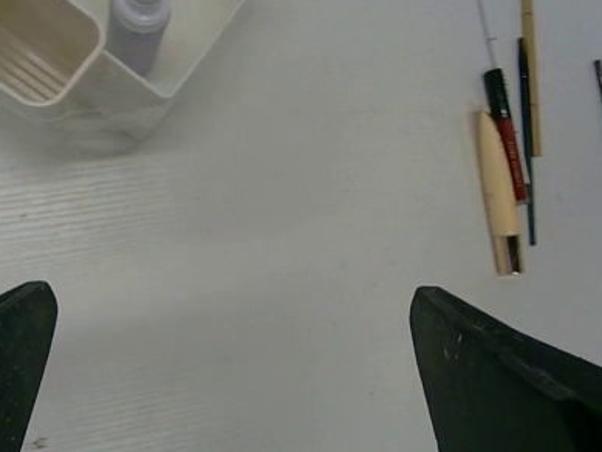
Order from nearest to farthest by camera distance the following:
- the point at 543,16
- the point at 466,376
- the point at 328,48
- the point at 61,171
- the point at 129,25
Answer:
1. the point at 466,376
2. the point at 129,25
3. the point at 61,171
4. the point at 328,48
5. the point at 543,16

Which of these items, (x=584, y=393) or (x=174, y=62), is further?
(x=174, y=62)

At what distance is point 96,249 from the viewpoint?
35.3 centimetres

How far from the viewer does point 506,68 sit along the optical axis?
0.477 m

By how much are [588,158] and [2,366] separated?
1.606 ft

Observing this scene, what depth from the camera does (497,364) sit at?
0.100m

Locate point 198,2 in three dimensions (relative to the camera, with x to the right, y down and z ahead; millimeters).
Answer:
(-66, -144, 385)

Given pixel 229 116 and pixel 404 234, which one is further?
pixel 404 234

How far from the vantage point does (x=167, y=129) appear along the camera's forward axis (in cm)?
37.5

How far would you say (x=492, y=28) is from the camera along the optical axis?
1.557 feet

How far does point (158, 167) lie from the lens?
371mm

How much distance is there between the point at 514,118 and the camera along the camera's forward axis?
476 millimetres

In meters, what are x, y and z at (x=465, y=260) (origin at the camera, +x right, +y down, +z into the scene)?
(0.118, 0.025, 0.449)

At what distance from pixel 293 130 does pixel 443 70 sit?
0.131 metres

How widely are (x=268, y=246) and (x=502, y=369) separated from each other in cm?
30.0

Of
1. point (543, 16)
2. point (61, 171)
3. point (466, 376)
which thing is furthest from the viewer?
point (543, 16)

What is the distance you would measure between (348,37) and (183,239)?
184 mm

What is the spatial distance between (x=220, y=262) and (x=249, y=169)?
6.3cm

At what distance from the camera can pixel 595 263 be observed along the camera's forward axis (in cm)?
49.5

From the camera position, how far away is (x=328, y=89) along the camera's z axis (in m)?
0.419

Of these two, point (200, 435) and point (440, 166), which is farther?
point (440, 166)

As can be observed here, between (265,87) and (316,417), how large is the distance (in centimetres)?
22.0

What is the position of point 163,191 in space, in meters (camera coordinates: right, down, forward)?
(-0.086, -0.022, 0.371)
